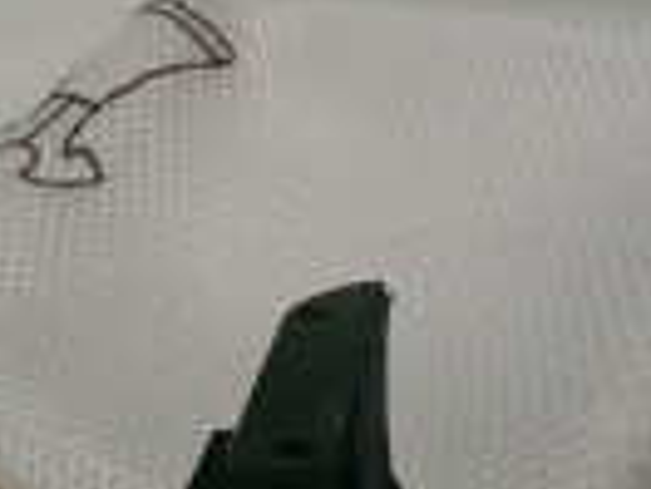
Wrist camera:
Check if the spot at (106, 32) is closer to camera than the spot at (540, 333). Write 1 for yes and 0 for no. 0
How much distance separates the camera from the spot at (239, 264)? 26.0 cm
Kindly provide the distance between the spot at (253, 269) and the spot at (461, 224). 5.0 cm
Estimate the distance from the camera to the spot at (253, 269). 25.8 cm
Depth reading at the spot at (401, 239)? 25.1 cm
